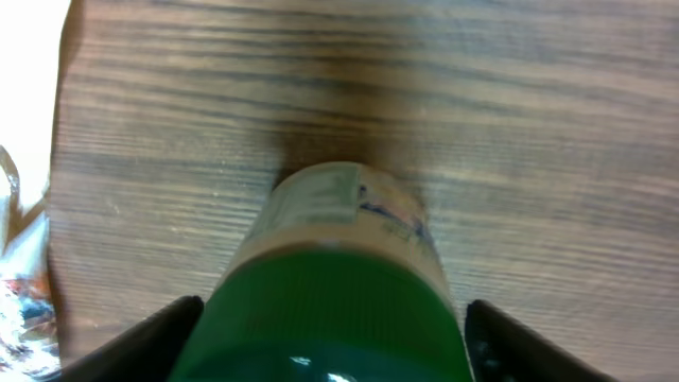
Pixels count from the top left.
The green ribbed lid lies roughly 3 cm from the fingertips.
